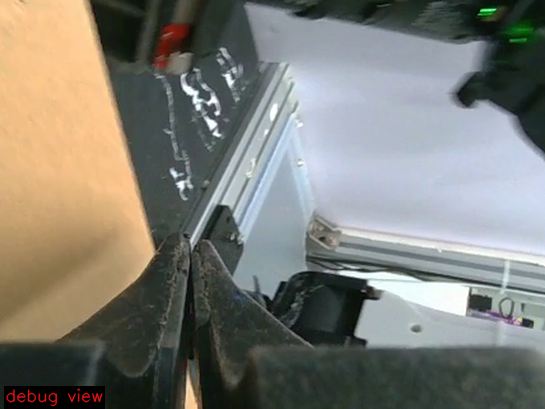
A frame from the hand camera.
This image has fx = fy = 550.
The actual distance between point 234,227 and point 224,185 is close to forty-five millimetres.
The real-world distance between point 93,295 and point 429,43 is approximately four hundred sixty-one millimetres.
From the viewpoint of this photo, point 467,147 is six hundred fifteen millimetres away.
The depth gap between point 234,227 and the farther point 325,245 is two hundred sixty-two millimetres.
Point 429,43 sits five hundred twenty-four millimetres from the camera.
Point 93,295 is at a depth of one hundred forty-one millimetres.
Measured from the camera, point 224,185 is five hundred four millimetres away.
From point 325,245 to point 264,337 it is seven hundred eight millimetres.
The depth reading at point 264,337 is eighty-three millimetres.
